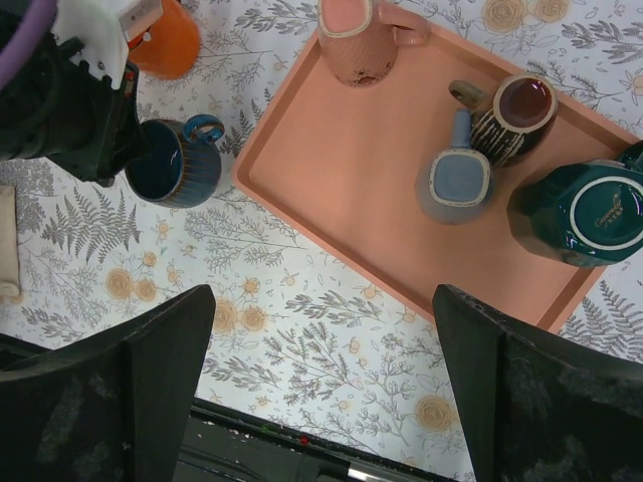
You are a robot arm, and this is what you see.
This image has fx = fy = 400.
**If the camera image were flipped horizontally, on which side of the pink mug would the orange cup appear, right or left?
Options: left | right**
right

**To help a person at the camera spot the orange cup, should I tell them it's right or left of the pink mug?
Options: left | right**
left

